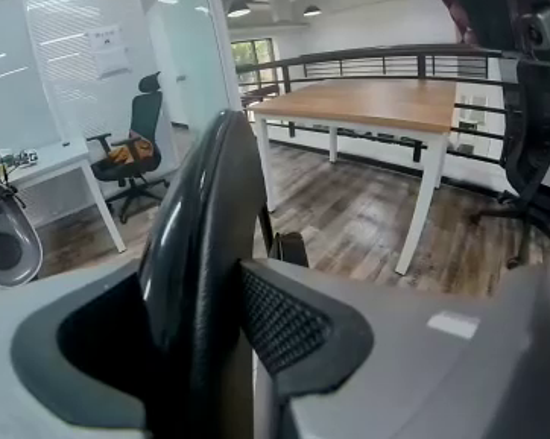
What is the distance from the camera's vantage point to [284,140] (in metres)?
2.712

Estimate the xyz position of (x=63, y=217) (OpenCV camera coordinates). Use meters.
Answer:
(-2.082, 0.140, 1.711)

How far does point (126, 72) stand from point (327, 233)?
2273mm

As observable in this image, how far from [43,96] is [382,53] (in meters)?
3.034

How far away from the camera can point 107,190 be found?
73.65 inches

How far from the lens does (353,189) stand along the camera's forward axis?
1893 mm

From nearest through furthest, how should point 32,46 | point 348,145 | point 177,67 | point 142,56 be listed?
point 32,46 < point 142,56 < point 348,145 < point 177,67

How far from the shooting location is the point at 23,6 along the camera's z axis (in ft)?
1.794

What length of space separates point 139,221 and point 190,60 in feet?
7.913

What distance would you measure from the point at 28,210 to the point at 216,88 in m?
2.744

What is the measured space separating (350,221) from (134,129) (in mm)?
1949

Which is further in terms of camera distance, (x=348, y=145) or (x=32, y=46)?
(x=348, y=145)

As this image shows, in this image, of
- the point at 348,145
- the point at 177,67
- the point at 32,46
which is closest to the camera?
the point at 32,46

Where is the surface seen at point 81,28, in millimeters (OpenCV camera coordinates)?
(-1652, -1665, 1043)

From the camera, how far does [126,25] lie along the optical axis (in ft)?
4.404

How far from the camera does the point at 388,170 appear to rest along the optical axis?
2.046m

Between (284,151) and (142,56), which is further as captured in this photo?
(284,151)

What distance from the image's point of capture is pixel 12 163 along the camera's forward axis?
0.880m

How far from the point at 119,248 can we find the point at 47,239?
0.903 meters

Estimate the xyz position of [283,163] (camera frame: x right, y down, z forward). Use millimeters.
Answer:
(100, -565, 2363)

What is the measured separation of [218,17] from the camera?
2.020 meters

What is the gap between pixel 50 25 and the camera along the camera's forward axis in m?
0.826
